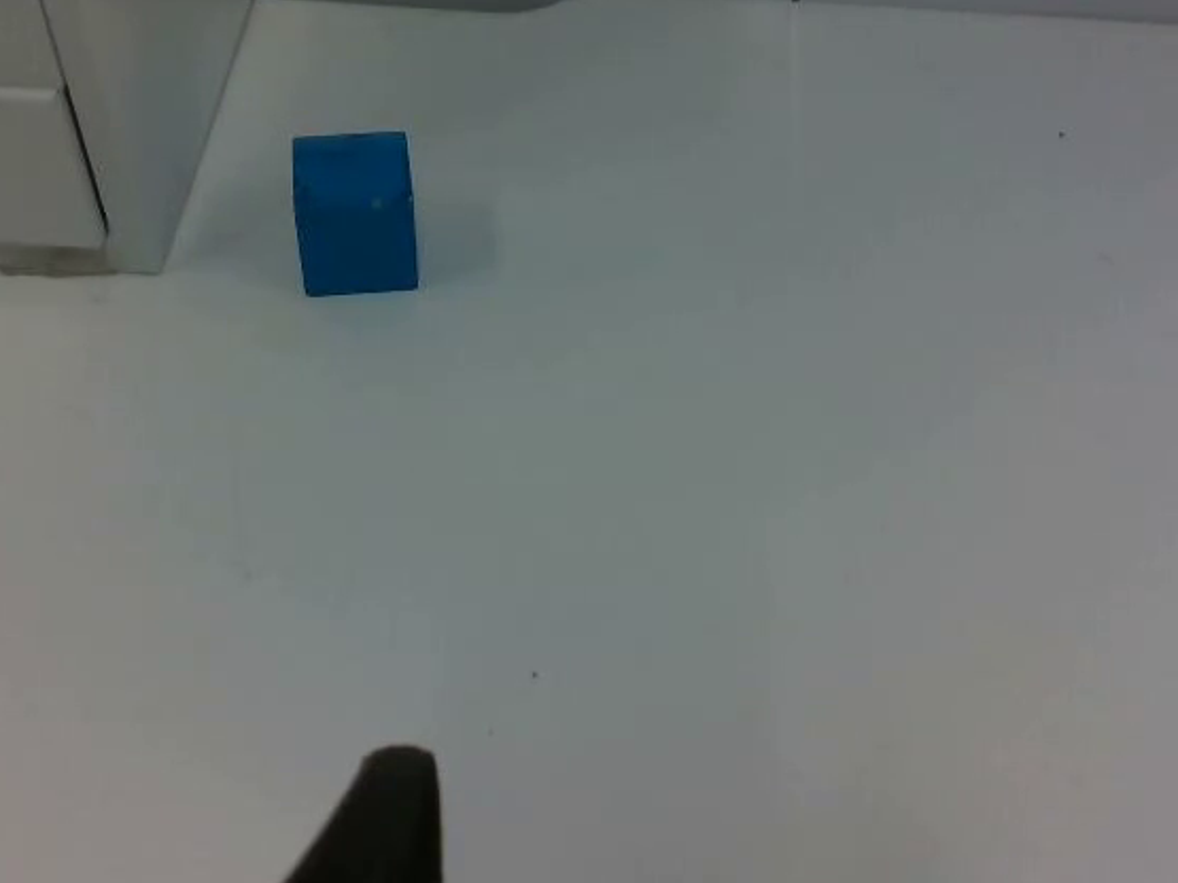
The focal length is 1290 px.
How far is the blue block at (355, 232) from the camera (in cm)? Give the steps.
Physical size: about 6.6 cm
Edges: (349, 135), (359, 294)
Apparent size = sqrt((359 - 349)^2 + (294 - 135)^2) = 159 px
Depth = focal length * physical size / apparent size = 1290 * 6.6 / 159 = 53.5 cm
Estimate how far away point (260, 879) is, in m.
0.39
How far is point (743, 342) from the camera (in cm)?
54.9
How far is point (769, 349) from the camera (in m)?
0.55
